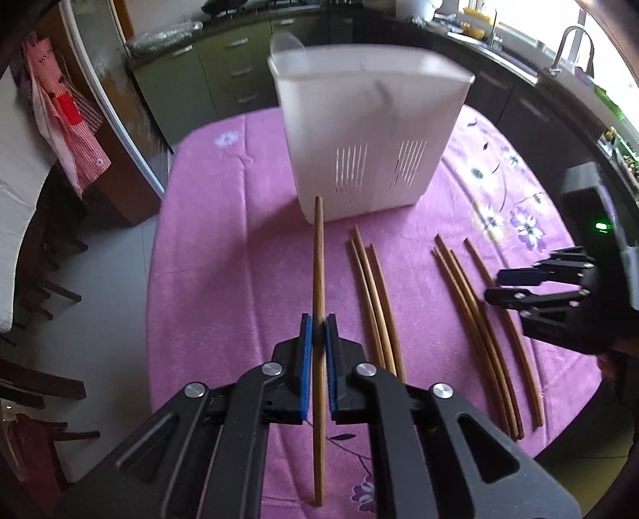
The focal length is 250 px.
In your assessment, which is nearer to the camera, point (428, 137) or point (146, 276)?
point (428, 137)

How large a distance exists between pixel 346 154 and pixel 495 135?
399 mm

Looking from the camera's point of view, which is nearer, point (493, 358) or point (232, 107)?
point (493, 358)

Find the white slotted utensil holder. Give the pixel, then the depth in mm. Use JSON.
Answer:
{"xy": [372, 136], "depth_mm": 159}

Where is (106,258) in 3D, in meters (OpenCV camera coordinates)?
(-1.311, -0.018, 1.116)

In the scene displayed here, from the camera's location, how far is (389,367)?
0.187m

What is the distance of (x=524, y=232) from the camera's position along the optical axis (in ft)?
0.792

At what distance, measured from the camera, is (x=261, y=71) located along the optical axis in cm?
125.1

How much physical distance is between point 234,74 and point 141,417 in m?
2.020

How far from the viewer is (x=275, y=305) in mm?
219

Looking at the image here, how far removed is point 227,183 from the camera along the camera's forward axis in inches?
11.40

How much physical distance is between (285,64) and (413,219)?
0.658 feet

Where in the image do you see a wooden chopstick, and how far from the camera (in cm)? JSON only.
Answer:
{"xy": [318, 280], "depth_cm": 13.2}

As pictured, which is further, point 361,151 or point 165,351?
point 165,351

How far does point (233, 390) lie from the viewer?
0.221 ft

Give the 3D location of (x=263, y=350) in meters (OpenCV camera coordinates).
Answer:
(-0.047, 0.078, 0.201)

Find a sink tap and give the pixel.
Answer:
(562, 48)

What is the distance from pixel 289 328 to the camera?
0.209 metres

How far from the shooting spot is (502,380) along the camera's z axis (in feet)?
0.552

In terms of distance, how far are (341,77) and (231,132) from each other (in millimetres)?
297
